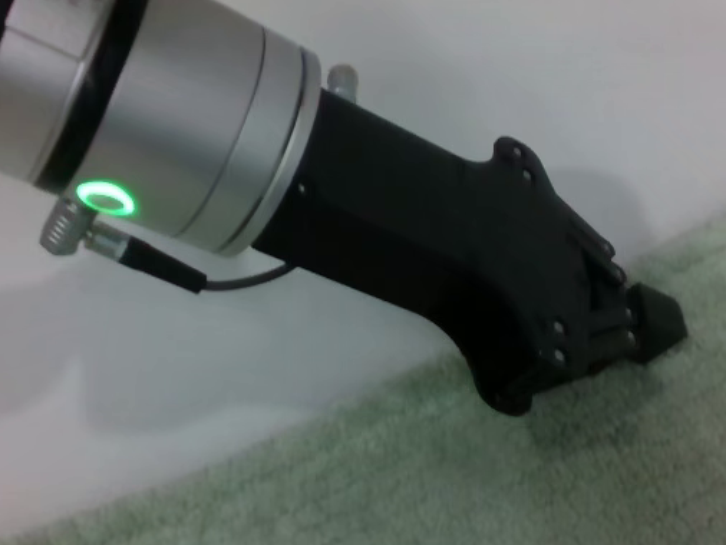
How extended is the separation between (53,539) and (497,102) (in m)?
0.242

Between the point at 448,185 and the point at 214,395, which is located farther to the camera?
the point at 214,395

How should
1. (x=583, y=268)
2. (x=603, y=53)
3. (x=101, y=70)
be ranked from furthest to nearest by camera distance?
(x=603, y=53) > (x=583, y=268) > (x=101, y=70)

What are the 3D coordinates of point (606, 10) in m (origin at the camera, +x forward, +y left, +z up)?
(0.407, -0.113, 0.122)

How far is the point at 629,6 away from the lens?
0.407m

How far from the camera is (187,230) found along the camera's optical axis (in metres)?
0.204

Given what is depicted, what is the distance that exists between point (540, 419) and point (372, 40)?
21.8cm

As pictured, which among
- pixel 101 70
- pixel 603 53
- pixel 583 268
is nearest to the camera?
pixel 101 70

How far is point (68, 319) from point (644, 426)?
0.207m

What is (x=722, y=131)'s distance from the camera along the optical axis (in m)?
0.346

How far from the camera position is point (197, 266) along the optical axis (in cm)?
33.4

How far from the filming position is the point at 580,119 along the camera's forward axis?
361 mm

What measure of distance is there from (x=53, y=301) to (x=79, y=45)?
17.6cm

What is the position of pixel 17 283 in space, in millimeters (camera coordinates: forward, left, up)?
(342, 134, -4)

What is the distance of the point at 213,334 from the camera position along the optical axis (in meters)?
0.313

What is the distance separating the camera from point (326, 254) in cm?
21.6

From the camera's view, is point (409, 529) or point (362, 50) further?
point (362, 50)

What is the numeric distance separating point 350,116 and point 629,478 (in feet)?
0.445

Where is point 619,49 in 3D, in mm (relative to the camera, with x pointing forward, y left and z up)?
(387, -113, 99)

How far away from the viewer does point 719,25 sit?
0.389 meters

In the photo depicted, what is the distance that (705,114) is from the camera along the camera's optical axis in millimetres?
353
